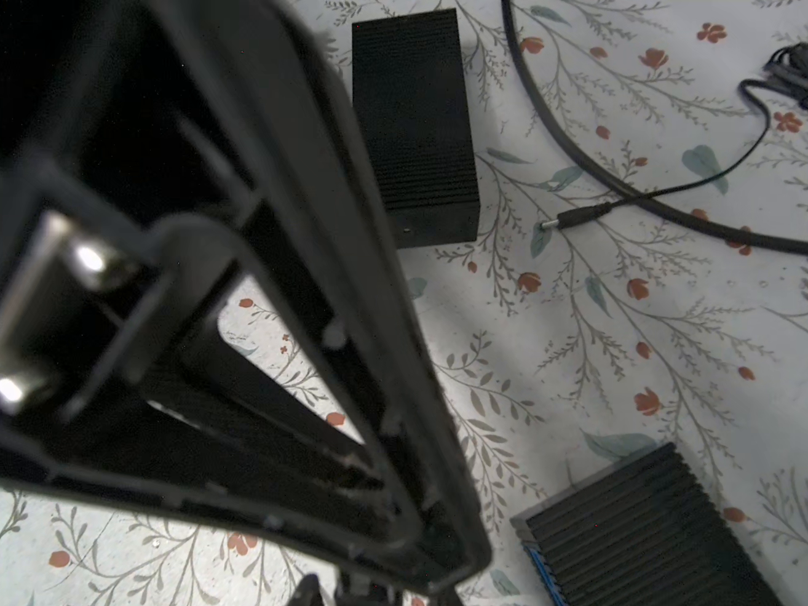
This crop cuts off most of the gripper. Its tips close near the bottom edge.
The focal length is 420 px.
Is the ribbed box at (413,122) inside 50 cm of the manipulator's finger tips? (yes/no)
Yes
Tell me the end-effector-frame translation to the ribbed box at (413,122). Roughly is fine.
Shift 0.02 m right, 0.09 m up and 0.20 m forward.
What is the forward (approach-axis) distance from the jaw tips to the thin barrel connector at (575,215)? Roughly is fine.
About 0.17 m along the axis.
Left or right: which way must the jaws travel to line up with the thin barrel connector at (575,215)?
Confirmed: right.
